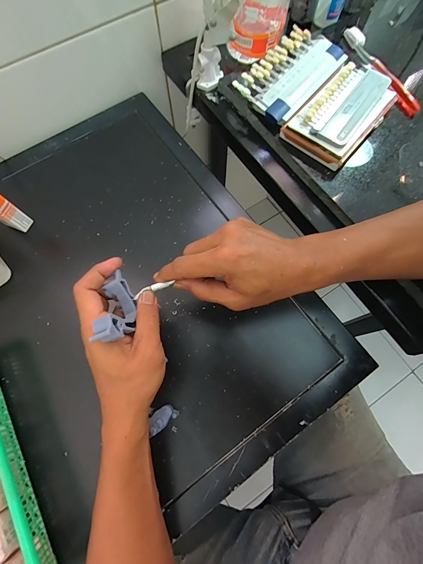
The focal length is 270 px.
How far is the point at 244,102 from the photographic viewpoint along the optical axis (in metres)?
0.405

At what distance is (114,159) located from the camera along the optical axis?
1.508 feet

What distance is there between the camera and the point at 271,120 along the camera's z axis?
0.387m

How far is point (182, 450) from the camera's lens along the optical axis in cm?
33.2

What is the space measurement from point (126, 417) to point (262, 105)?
422 millimetres

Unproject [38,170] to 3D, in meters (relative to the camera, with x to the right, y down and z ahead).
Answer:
(-0.281, -0.182, 0.442)

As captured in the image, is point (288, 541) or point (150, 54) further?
point (150, 54)

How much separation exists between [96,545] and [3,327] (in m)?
0.290

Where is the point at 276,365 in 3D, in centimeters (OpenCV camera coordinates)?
(8.6, 11.2, 36.3)

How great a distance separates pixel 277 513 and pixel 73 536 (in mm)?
300

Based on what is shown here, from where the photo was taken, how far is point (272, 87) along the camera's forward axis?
38.7 cm

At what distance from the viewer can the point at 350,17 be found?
50.8 cm

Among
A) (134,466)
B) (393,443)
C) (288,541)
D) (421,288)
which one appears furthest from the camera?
(393,443)

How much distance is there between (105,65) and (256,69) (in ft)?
0.861

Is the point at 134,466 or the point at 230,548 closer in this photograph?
the point at 134,466

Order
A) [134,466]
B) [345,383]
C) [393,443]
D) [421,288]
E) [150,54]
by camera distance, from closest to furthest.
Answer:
1. [134,466]
2. [421,288]
3. [345,383]
4. [150,54]
5. [393,443]

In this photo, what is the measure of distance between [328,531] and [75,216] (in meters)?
0.547

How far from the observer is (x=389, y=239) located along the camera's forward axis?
26.7 cm

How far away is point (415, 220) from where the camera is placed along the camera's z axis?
0.273 meters

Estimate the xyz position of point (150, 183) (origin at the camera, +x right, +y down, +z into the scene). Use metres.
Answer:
(-0.099, -0.161, 0.445)

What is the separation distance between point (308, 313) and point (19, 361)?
405 mm

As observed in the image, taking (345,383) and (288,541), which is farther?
(288,541)

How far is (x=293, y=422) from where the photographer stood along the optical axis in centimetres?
33.5
